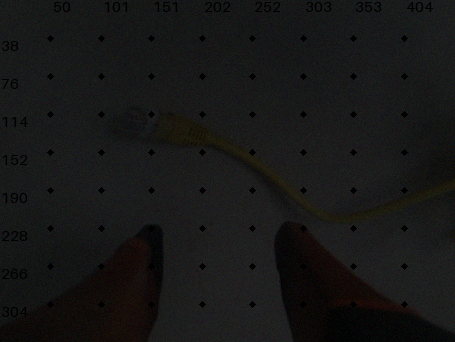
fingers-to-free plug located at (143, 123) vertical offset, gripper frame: Up: 3cm.
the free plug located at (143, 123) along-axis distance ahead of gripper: 4cm.
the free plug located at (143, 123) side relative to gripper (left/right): Left.
